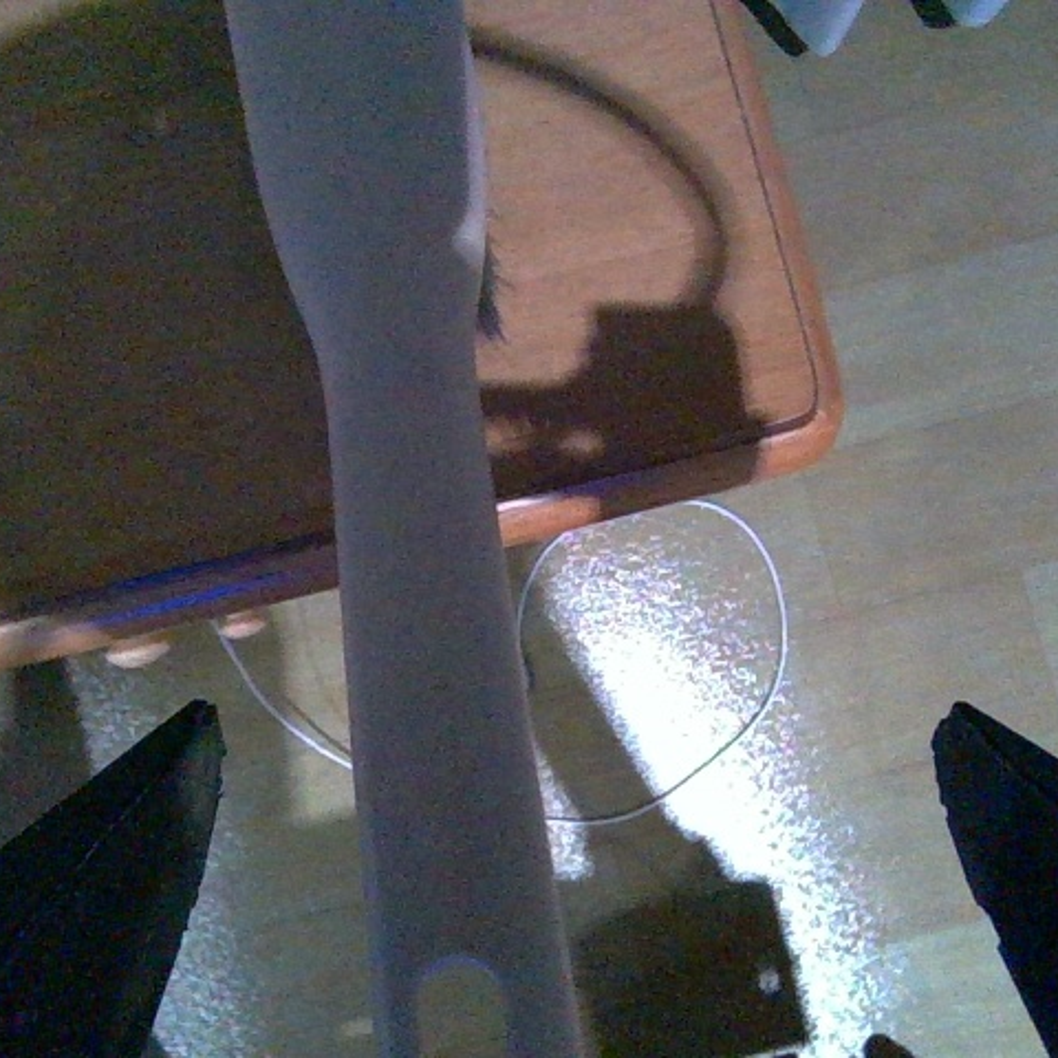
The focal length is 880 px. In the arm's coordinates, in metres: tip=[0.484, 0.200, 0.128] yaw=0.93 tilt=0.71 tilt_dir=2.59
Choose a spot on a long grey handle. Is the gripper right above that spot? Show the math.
Long grey handle: at (463, 803)
Spot straight below the gripper: (560, 704)
Error right in the picture ≈ -0.012 m
Error up in the picture ≈ -0.008 m
Picture right, in the arm's axes = (cos(yaw), sin(yaw)) = (cos(0.93), sin(0.93)) = (0.598, 0.802)
Picture up, in the arm's axes = (-sin(yaw), cos(yaw)) = (-0.802, 0.598)
Move = error right × picture right + error up × picture up = -0.012 × (0.598, 0.802) + (-0.008) × (-0.802, 0.598) = (-0.001, -0.014) m
New position = tip + move = (0.484, 0.200) + (-0.001, -0.014) = (0.483, 0.186) m
Distance to move = √((-0.001)² + (-0.014)²) = 0.014 m
Lined up (within 0.02 m)? 0.014 < 0.02, so yes
